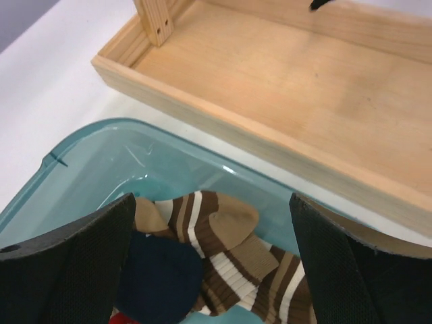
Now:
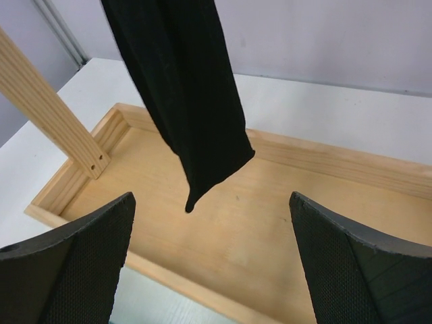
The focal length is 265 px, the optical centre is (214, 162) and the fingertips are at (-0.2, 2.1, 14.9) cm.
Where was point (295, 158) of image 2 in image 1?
[386, 37]
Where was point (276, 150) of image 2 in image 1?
[368, 26]
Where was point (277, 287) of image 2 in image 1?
[363, 159]
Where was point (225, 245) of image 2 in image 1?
[302, 116]
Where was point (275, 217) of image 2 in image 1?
[358, 96]
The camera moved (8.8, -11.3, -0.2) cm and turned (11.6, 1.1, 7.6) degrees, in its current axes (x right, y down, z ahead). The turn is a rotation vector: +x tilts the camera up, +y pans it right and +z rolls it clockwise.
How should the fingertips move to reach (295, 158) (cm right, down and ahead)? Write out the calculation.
In image 1: (386, 37)
Lens distortion: small
Without the rotation = (386, 37) rotated by (-11.6, -1.1, -7.6) degrees = (353, 80)
Disparity in y = 80 - 158 = -78 px
Pixels from centre = 80 - 162 = -82 px
Depth = (focal length × move down - pixels from centre × move ahead) / disparity = (265 × (-11.3) - (-82) × (-0.2)) / (-78) = (-2994.5 - 16.4) / (-78) = -3010.9 / (-78) = 38.6 cm
Right of the camera = (x - centre x) × depth / focal length = (295 - 214) × 38.6 / 265 = 11.8 cm
Down from the camera = (y - centre y) × depth / focal length = (158 - 162) × 38.6 / 265 = -0.6 cm
Offset = (right, down, depth) - fingertips = (11.8, -0.6, 38.6) - (-0.2, 2.1, 14.9) = (12.0, -2.7, 23.7) cm
If I closed now, would that point be between the fingertips? no
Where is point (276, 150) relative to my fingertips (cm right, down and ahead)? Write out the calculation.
In image 1: (368, 26)
Lens distortion: small
Without the rotation = (368, 26) rotated by (-11.6, -1.1, -7.6) degrees = (335, 72)
Disparity in y = 72 - 150 = -78 px
Pixels from centre = 72 - 162 = -90 px
Depth = (focal length × move down - pixels from centre × move ahead) / disparity = (265 × (-11.3) - (-90) × (-0.2)) / (-78) = (-2994.5 - 18) / (-78) = -3012.5 / (-78) = 38.6 cm
Right of the camera = (x - centre x) × depth / focal length = (276 - 214) × 38.6 / 265 = 9.0 cm
Down from the camera = (y - centre y) × depth / focal length = (150 - 162) × 38.6 / 265 = -1.7 cm
Offset = (right, down, depth) - fingertips = (9.0, -1.7, 38.6) - (-0.2, 2.1, 14.9) = (9.2, -3.8, 23.7) cm
If I closed now, would that point be between the fingertips? no
